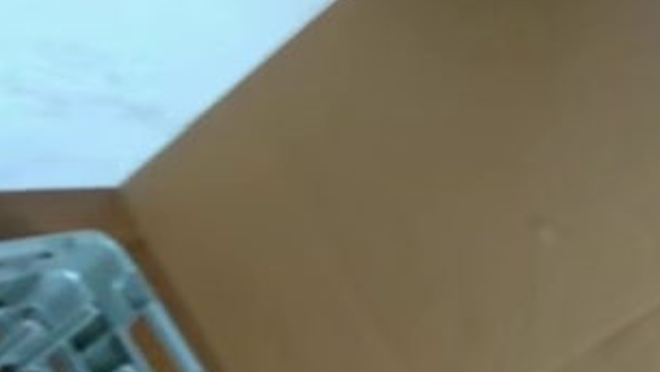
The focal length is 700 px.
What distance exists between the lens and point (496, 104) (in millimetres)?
630

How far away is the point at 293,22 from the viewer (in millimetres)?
696

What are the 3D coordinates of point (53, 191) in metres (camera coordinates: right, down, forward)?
(-0.263, 0.007, 0.725)

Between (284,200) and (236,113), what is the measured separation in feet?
0.333

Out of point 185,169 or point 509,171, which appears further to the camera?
point 185,169

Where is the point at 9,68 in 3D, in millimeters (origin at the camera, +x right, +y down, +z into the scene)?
(-217, -80, 527)

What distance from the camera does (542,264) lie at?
2.018 ft

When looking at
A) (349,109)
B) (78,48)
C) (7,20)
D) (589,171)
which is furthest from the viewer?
(349,109)

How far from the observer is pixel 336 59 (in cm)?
69.5

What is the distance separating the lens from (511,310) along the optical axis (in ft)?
2.058

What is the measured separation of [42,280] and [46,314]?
0.095 ft

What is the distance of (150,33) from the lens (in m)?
0.584

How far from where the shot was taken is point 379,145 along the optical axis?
0.677 meters

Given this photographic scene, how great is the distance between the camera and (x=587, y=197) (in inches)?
23.53

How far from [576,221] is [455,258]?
0.385 ft

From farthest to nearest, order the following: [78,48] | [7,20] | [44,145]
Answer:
[44,145]
[78,48]
[7,20]

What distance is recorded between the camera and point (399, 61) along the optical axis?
2.192 feet

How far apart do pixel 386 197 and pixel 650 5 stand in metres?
0.291

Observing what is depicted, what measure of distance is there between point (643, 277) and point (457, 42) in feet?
0.888

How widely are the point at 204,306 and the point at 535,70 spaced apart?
1.358ft

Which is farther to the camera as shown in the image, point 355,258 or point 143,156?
point 143,156

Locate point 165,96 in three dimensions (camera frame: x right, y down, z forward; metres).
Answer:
(-0.148, -0.082, 0.686)

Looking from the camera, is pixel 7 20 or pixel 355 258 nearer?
pixel 7 20
